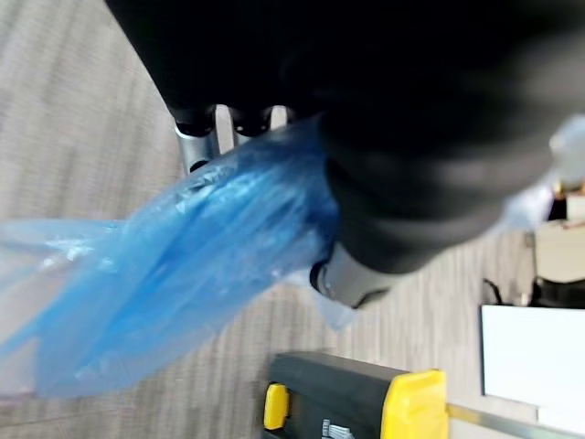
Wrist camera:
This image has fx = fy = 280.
Prompt: How far does the camera sit from the surface at <73, 364>? In mm, please. Leave out the unit.
Response: 118

Prompt: Which has the larger distance to the camera, the surface at <88, 144> or the surface at <148, 48>?
Response: surface at <88, 144>

Prompt: In terms of distance to the camera, which is greater: the surface at <113, 418> or the surface at <96, 368>?
Response: surface at <113, 418>

Prompt: Of the surface at <26, 165> and the surface at <516, 159>, is the latter farther from the camera? Answer yes or no.
Response: no

